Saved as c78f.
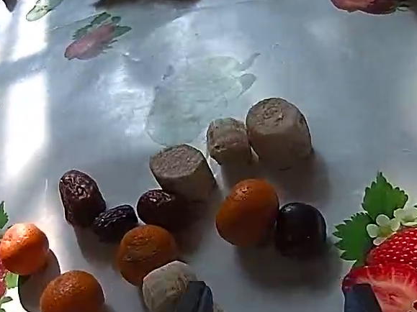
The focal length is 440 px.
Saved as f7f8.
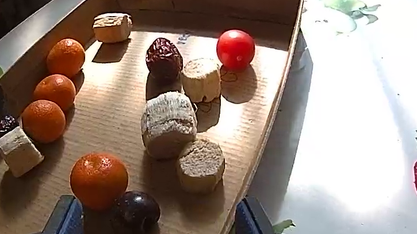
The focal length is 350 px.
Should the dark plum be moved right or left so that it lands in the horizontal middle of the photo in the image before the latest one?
Left
